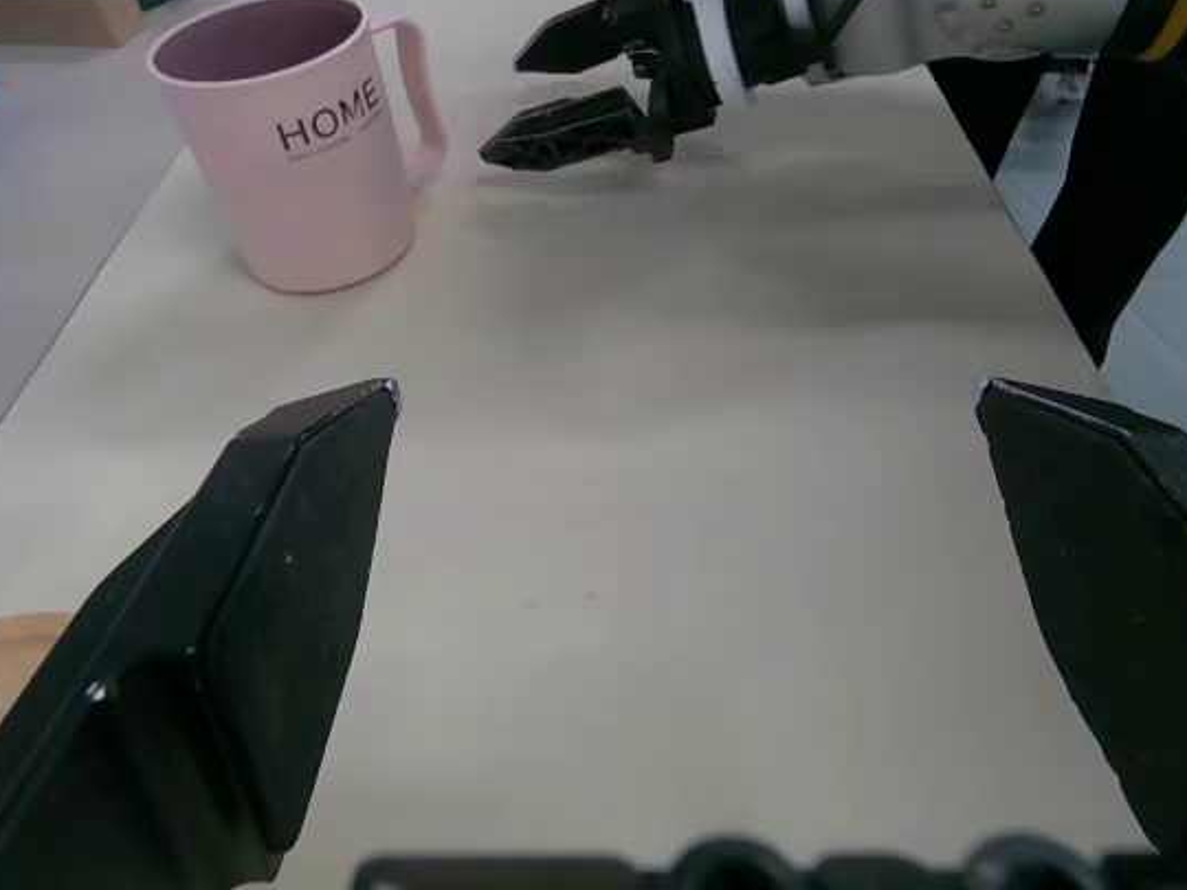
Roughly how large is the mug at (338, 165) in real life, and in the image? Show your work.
Physical size ≈ 11.8 cm
Edge pixels: (258, 1), (388, 267)
Apparent size = √((388 − 258)² + (267 − 1)²) = 296 px
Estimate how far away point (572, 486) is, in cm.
27.9
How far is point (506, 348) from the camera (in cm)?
32.8
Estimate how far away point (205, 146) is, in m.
0.31
